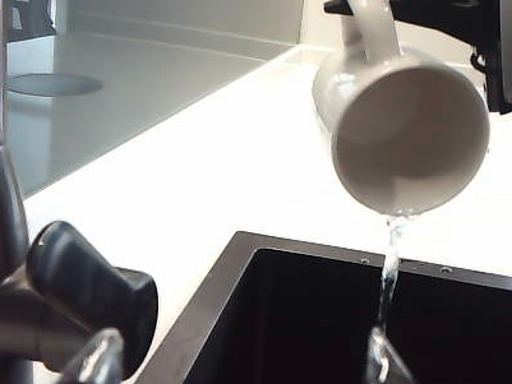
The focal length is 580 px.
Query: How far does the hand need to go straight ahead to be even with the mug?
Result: 24.0 cm
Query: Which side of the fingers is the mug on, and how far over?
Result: Right by 6.9 cm
